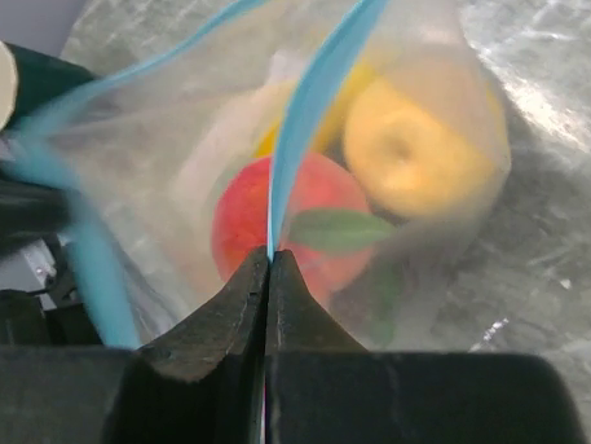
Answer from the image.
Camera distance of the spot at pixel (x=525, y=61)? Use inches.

About 12.3 in

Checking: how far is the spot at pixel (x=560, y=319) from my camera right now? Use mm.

About 308 mm

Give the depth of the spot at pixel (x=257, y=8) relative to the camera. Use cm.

About 41.3 cm

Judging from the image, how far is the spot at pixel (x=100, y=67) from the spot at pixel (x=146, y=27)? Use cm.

About 7.5 cm

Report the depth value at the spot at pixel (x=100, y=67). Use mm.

About 517 mm

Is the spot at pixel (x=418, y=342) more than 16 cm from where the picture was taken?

Yes

